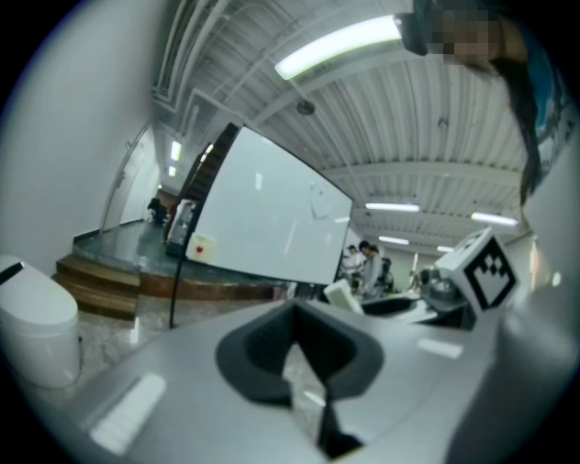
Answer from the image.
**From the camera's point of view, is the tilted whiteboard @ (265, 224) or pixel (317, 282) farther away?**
Pixel (317, 282)

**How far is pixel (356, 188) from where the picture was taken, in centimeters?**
306.3 cm

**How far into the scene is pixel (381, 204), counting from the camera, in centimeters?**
272.8 cm

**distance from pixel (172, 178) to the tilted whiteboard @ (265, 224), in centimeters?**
464.3 cm

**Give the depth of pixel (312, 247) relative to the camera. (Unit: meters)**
1.087 m

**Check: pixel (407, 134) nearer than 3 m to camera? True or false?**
True

